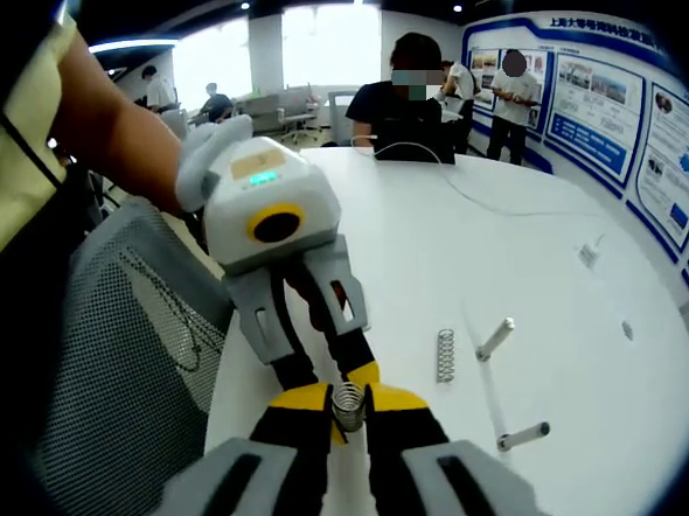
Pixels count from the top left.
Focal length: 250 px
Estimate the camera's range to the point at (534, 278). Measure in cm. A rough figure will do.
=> 28 centimeters
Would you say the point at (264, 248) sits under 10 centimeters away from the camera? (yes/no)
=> no
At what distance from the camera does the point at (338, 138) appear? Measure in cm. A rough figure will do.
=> 123 centimeters
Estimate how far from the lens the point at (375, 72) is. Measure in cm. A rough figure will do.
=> 349 centimeters
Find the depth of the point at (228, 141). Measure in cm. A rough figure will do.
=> 11 centimeters
